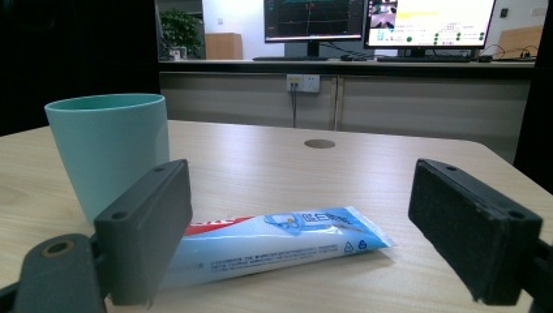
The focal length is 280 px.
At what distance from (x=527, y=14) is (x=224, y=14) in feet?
8.848

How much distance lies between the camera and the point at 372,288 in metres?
0.174

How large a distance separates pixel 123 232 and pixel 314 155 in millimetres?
351

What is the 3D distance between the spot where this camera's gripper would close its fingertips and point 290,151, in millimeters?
305

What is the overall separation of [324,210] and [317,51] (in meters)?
1.729

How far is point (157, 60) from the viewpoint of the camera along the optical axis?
151.3cm

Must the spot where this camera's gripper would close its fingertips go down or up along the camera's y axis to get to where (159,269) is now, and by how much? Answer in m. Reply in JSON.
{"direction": "down", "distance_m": 0.023}

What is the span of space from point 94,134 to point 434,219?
0.692ft

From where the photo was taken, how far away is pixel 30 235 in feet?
0.740

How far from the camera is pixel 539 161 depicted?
955 millimetres

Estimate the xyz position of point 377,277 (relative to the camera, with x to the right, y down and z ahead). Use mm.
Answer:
(66, 79, 183)

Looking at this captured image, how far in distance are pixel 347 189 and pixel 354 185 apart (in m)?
0.013

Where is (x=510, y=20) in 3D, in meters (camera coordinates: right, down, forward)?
(1.987, -1.152, 2.387)

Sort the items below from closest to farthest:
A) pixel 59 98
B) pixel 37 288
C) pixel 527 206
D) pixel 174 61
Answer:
pixel 37 288 → pixel 527 206 → pixel 59 98 → pixel 174 61

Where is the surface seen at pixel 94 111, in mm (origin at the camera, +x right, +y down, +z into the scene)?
(-124, -30, 192)

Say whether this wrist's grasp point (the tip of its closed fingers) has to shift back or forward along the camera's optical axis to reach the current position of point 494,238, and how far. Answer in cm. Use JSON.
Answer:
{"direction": "back", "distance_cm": 4.7}

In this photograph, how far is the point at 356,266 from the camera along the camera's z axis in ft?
0.630

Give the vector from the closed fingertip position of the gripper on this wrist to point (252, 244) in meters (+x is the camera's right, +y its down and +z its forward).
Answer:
(-0.024, 0.049, 0.065)

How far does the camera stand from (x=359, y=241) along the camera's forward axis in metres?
0.198

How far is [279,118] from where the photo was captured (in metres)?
1.536

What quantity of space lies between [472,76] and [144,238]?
1.165 metres

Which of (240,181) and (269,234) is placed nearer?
(269,234)

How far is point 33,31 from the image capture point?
1164 mm

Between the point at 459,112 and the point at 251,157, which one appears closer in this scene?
the point at 251,157

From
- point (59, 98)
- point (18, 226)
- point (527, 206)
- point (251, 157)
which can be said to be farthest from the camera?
point (59, 98)

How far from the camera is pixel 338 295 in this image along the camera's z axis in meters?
0.169

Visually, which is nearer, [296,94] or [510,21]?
[296,94]
